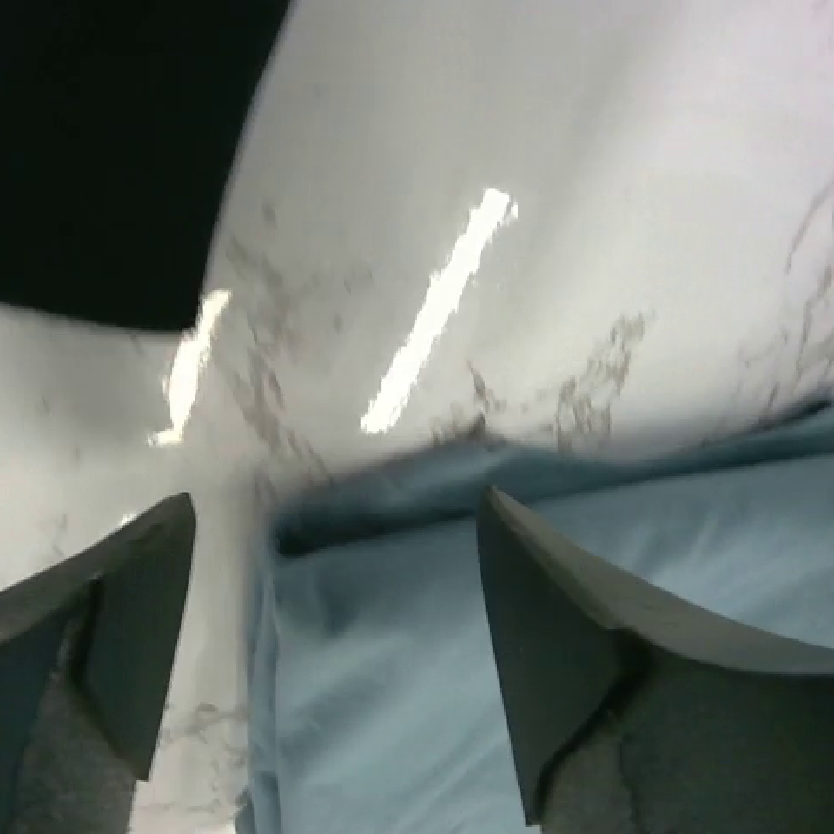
> Tell me if the blue cloth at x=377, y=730 is further right than the fingers. True or false?
true
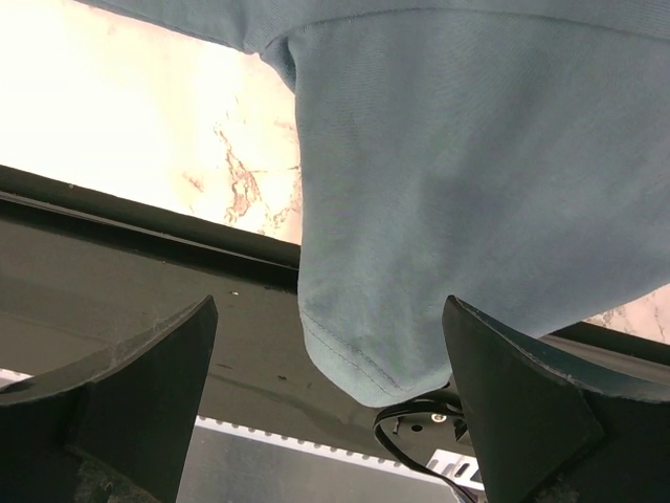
> Tell me if the cloth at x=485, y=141 is further right than the fingers. True or false?
true
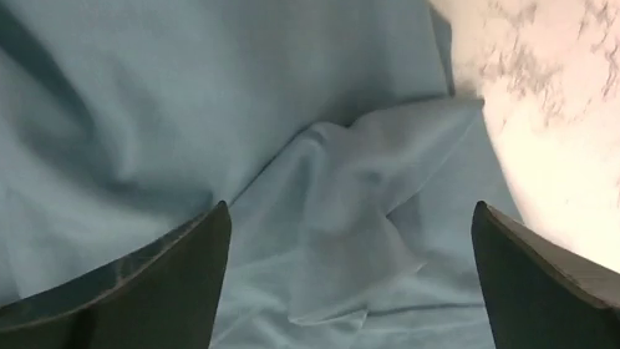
> Tell me if the cloth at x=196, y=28 is further right than the fingers. True or false?
false
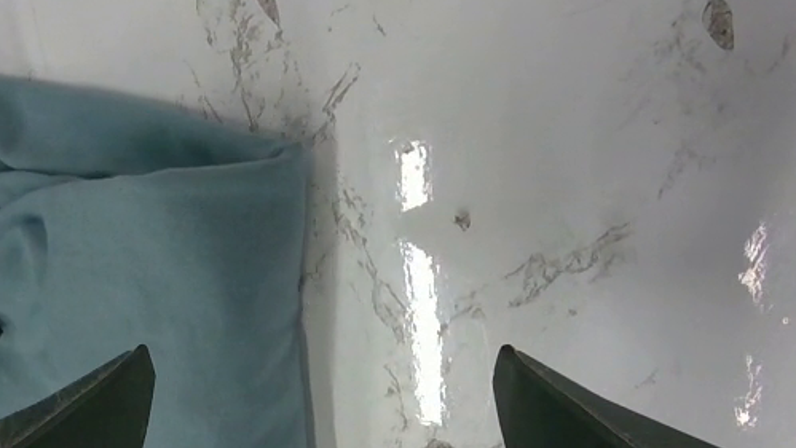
> Tell me if the blue fabric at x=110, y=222 is further right than the fingers. True or false?
false
